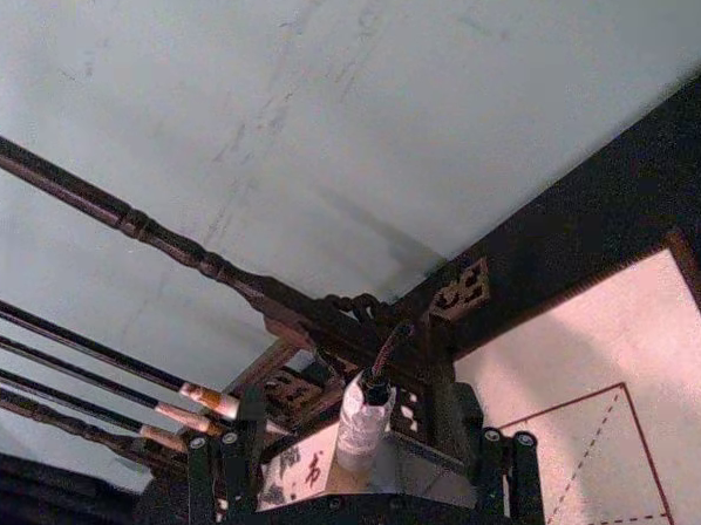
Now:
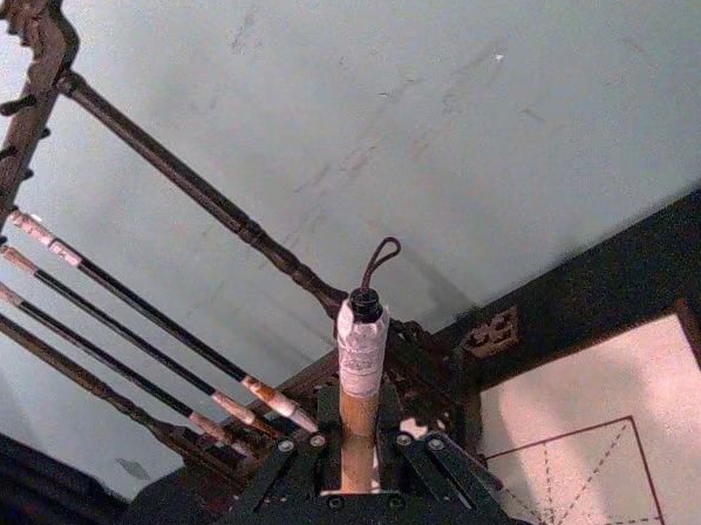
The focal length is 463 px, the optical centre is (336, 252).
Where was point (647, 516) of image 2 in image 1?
[652, 512]
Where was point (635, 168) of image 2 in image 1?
[605, 72]
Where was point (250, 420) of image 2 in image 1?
[204, 427]
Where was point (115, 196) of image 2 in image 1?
[17, 196]
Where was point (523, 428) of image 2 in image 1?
[502, 403]
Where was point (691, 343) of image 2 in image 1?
[689, 285]
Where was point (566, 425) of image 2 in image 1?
[550, 398]
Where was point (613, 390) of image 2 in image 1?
[600, 352]
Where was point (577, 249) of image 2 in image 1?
[548, 180]
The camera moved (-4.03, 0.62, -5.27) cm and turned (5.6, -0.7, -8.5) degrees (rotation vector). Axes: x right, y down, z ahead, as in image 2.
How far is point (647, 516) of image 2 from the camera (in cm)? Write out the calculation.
Match in image 1: (652, 512)
Lens distortion: small
With the camera's turn undone = (652, 512) rotated by (-5.6, 0.7, 8.5) degrees = (634, 627)
Shift in y = 627 - 516 = 111 px
Pixels from centre = 627 - 252 = 375 px
Depth = (focal length · move down - pixels from centre · move ahead) / shift = (463 · 0.62 - 375 · (-5.27)) / 111 = (287.06 - (-1976.25)) / 111 = 2263.31 / 111 = 20.4 cm
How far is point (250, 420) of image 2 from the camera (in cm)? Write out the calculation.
Match in image 1: (204, 427)
Lens distortion: small
With the camera's turn undone = (204, 427) rotated by (-5.6, 0.7, 8.5) degrees = (176, 458)
Shift in x = 176 - 250 = -74 px
Pixels from centre = 176 - 336 = -160 px
Depth = (focal length · move right - pixels from centre · move ahead) / shift = (463 · (-4.03) - (-160) · (-5.27)) / (-74) = (-1865.89 - 843.2) / (-74) = -2709.09 / (-74) = 36.6 cm
